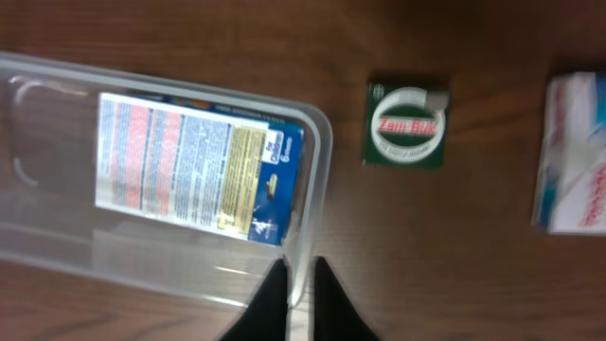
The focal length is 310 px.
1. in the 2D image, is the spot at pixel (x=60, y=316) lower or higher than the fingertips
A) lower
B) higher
A)
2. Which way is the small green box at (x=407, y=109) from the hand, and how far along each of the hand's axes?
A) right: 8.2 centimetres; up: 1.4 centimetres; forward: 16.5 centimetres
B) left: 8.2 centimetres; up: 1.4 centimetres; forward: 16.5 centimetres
A)
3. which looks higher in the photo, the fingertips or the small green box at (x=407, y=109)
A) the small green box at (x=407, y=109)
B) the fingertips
A)
